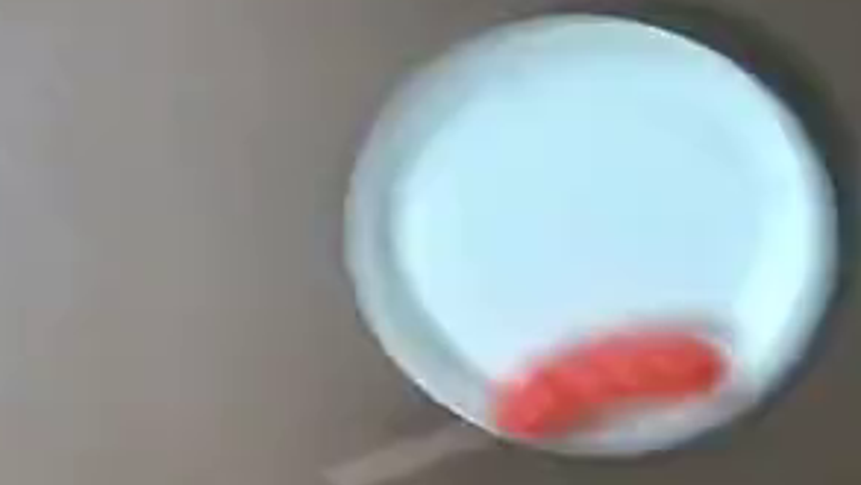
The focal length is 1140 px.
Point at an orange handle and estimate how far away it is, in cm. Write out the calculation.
Location: (645, 368)
Edge pixels: (494, 410), (721, 346)
Size in the image = sqrt((721 - 494)^2 + (410 - 346)^2) = 236 px
Real size ≈ 9.6 cm
Distance = focal length * real size / size in the image = 1140 * 9.6 / 236 = 46.4 cm
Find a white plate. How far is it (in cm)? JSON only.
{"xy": [586, 177], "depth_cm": 46.2}
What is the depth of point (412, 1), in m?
0.456
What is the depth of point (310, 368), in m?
0.518
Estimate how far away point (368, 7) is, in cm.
46.0
